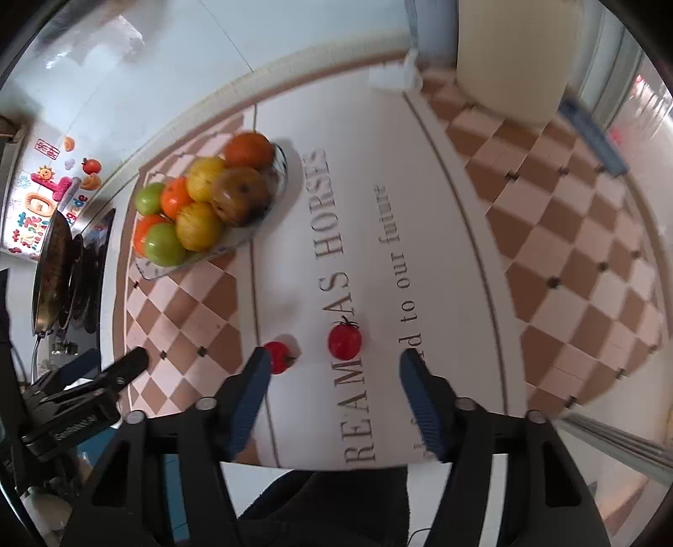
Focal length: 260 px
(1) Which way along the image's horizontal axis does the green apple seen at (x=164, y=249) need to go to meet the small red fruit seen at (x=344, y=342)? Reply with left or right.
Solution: right
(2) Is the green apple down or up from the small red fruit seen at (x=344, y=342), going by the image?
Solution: up
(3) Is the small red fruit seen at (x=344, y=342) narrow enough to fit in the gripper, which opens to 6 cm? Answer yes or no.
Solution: yes
